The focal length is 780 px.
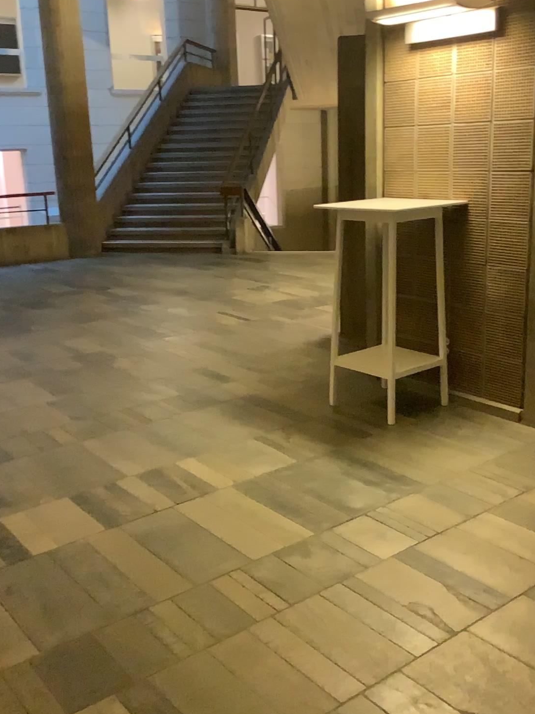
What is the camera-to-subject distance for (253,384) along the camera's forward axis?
4.95m

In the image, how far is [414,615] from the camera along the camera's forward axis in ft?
8.37

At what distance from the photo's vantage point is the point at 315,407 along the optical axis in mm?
4547

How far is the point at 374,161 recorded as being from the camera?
4.75 meters

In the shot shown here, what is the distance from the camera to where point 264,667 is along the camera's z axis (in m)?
2.34

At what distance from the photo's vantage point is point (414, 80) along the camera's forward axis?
4349mm

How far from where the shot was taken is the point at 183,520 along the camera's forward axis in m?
3.25

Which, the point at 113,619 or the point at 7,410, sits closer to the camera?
the point at 113,619

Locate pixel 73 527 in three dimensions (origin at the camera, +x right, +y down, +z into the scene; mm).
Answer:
(-790, 694, 3217)

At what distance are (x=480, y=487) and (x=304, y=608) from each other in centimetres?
119

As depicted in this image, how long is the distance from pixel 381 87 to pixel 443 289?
1.26 metres

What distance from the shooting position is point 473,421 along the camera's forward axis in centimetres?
423

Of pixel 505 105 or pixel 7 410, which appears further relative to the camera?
pixel 7 410

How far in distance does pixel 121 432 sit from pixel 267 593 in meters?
1.77

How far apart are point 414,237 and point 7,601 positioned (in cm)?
288

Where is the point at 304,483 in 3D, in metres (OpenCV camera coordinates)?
(0.17, 0.57, 3.56)

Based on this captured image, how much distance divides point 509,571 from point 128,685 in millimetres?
1357

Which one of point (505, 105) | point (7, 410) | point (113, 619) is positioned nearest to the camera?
point (113, 619)

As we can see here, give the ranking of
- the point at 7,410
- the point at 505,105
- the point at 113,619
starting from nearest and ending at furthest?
the point at 113,619 < the point at 505,105 < the point at 7,410

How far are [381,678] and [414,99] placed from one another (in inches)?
127

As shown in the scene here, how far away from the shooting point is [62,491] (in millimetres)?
3565

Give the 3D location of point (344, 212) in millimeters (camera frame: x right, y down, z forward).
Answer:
(423, -792, 4228)
